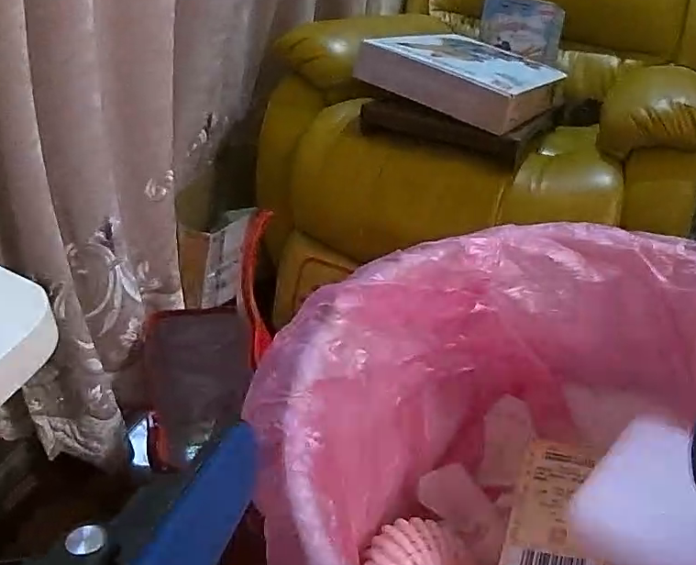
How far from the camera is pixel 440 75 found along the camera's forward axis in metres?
0.872

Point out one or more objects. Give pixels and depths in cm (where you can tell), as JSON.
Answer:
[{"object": "pink bag", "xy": [657, 288], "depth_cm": 23.3}, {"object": "barcode-labelled wrapper", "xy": [548, 544]}, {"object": "yellow armchair", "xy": [521, 141], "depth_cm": 88.6}]

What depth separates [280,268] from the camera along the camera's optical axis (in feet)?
3.746

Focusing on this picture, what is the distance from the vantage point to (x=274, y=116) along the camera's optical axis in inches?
44.03

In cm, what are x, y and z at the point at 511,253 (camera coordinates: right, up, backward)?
(7.1, 1.3, -24.1)

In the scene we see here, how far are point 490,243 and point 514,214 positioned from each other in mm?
672

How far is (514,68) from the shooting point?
1003mm

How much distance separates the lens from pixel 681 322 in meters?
0.231

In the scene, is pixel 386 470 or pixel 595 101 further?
pixel 595 101

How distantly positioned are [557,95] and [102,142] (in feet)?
2.898

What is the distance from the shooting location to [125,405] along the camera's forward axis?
93.9cm

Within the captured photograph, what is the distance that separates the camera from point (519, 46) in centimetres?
116.3

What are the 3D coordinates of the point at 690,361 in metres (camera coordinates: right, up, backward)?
(0.162, -0.040, -0.233)

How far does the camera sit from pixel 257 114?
1.286 meters

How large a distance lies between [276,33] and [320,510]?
1286 millimetres

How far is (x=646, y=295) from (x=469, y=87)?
69.6 cm

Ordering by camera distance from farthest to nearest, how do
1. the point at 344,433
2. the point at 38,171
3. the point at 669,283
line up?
the point at 38,171 → the point at 669,283 → the point at 344,433

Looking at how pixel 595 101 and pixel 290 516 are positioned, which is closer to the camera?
pixel 290 516
